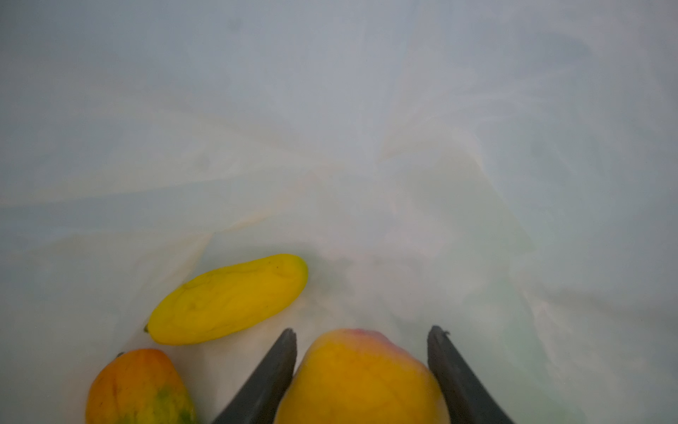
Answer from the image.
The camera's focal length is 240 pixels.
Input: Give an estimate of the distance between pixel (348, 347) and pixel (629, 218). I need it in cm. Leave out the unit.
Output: 31
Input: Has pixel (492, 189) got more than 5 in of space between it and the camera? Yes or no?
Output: Yes
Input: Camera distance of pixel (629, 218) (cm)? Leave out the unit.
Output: 23
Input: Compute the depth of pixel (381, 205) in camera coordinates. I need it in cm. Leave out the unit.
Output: 25
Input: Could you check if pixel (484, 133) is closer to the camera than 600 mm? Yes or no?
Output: Yes
